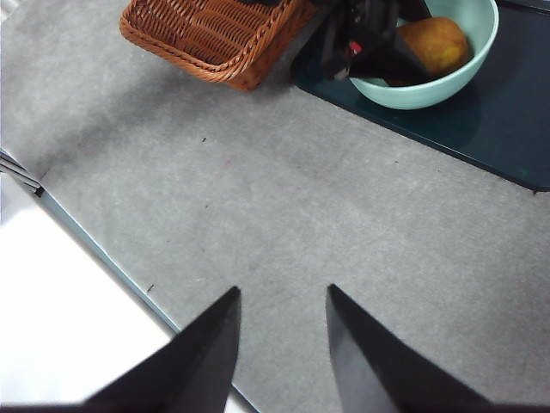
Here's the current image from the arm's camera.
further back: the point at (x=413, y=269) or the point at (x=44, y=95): The point at (x=44, y=95)
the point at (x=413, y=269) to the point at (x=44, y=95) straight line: 0.518m
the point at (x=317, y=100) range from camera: 0.381m
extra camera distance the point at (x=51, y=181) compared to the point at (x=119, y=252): 0.068m
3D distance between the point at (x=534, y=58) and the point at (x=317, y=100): 0.185m
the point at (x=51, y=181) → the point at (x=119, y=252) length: 0.148m
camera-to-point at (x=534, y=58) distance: 0.323m
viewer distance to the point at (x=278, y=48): 0.398m
